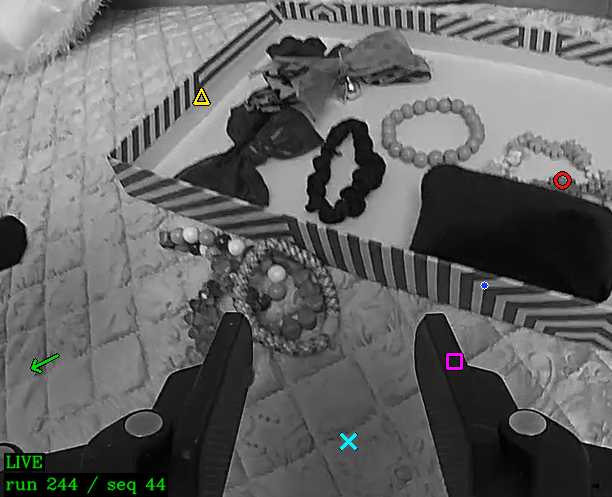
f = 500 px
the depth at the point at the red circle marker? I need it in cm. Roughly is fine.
26

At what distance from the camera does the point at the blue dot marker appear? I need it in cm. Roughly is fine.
21

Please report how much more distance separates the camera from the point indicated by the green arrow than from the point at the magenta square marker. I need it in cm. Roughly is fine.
15

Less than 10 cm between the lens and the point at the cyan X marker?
No

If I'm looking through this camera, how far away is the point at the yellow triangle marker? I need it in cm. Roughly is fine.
37

